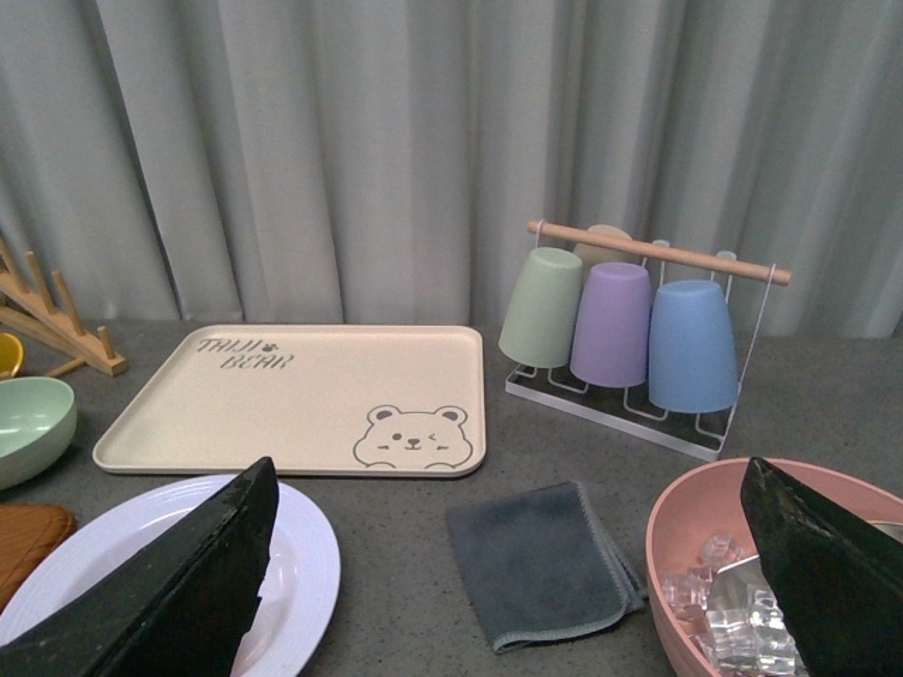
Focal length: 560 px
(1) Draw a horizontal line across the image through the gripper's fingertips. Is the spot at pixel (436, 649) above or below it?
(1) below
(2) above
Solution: 1
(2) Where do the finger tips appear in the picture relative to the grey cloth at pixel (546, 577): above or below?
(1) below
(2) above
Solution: 2
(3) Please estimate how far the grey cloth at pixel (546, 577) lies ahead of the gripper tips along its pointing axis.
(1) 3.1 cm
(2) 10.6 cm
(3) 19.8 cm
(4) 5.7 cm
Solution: 3
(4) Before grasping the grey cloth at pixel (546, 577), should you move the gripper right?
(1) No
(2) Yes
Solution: 2
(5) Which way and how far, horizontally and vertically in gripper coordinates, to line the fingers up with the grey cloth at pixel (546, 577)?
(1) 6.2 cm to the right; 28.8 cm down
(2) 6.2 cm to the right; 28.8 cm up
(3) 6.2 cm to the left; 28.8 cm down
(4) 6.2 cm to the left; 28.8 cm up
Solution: 1
